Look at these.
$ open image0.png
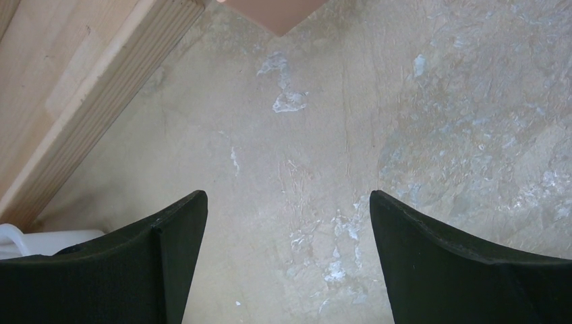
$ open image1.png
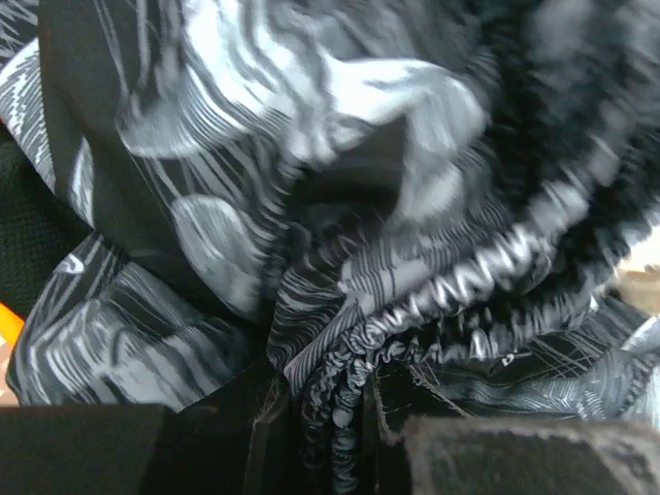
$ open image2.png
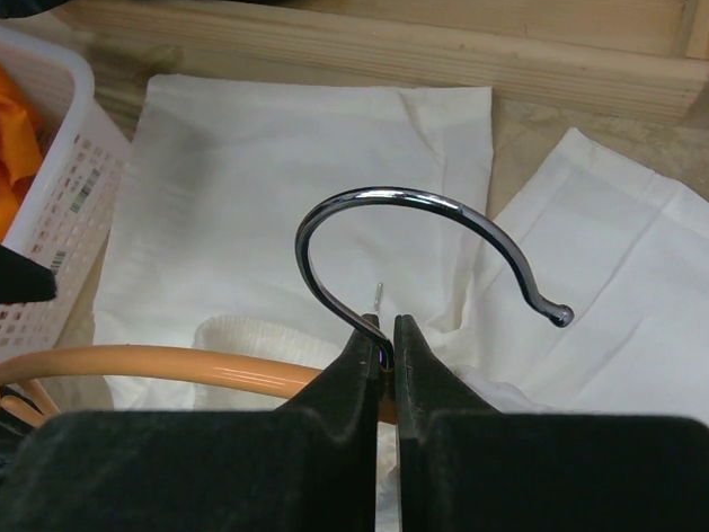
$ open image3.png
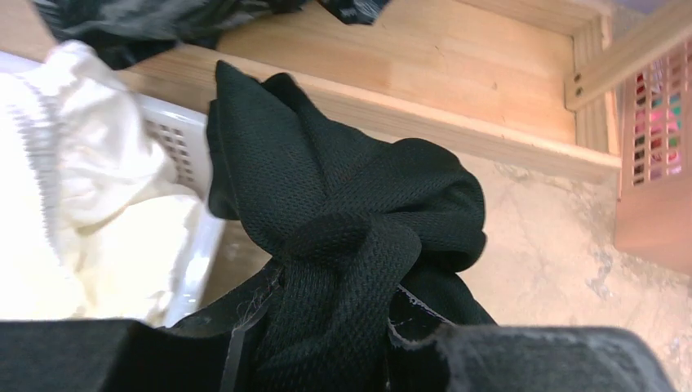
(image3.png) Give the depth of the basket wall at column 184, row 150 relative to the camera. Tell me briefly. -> I'd say 11.5 inches.
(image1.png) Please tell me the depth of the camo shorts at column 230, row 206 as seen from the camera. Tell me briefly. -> Looks like 3.9 inches.
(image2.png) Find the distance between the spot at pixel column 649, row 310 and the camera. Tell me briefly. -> Looks like 11.9 inches.
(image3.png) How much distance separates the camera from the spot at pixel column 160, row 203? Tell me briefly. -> 9.7 inches or so.
